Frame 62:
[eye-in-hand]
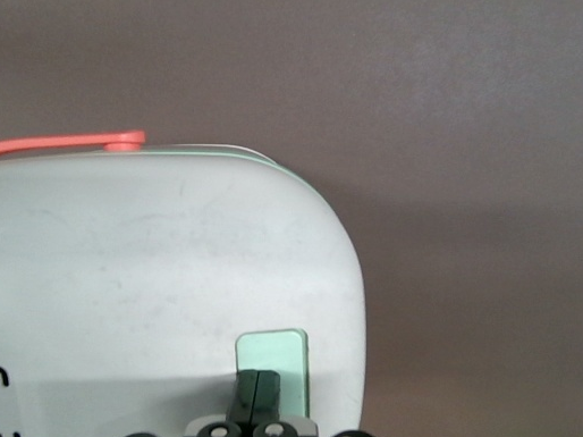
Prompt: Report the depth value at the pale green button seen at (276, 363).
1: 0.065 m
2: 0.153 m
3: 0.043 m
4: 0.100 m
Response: 2

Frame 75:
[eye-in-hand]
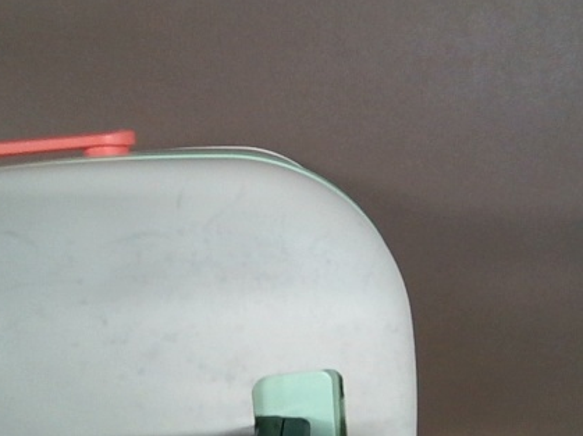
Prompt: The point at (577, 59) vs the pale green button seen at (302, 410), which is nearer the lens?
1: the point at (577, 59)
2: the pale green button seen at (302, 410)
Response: 2

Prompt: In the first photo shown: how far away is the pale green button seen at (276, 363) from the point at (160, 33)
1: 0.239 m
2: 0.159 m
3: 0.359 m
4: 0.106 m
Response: 1

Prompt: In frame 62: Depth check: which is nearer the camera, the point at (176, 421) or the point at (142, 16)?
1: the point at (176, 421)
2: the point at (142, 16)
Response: 1

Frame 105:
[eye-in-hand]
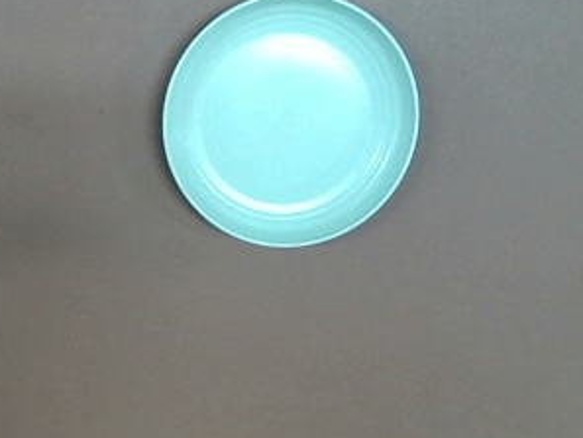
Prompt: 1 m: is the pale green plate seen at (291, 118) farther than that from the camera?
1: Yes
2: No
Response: 2

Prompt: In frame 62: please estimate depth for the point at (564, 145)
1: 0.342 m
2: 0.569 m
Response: 1

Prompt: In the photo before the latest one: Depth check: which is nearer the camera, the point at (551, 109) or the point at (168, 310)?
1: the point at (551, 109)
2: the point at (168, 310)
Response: 2

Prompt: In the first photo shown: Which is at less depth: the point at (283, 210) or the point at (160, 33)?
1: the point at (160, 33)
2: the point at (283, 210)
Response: 2

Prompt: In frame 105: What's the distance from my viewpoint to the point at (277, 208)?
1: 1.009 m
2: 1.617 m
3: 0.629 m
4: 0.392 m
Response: 3

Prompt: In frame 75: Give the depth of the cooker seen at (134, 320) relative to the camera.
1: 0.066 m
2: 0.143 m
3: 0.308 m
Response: 2

